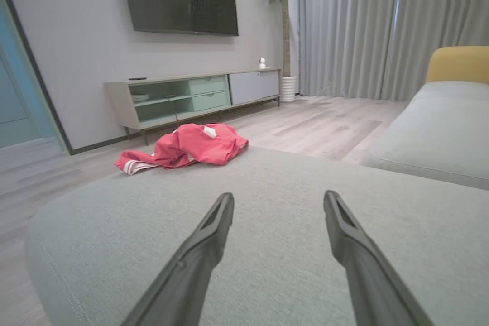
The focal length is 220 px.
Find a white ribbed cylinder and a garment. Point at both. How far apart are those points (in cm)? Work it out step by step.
White ribbed cylinder: pixel (288, 80), depth ≈ 326.3 cm
Garment: pixel (187, 146), depth ≈ 46.4 cm
Difference across the image ≈ 144.8 cm
Depth difference = 326.3 − 46.4 = 279.9 cm
Total distance = √(difference across the image² + depth difference²) = √(144.8² + 279.9²) = 315.1 cm
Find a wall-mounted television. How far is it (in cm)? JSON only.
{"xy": [161, 16], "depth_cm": 192.2}
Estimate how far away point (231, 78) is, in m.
2.34
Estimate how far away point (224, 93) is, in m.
2.34
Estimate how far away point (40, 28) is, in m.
1.42
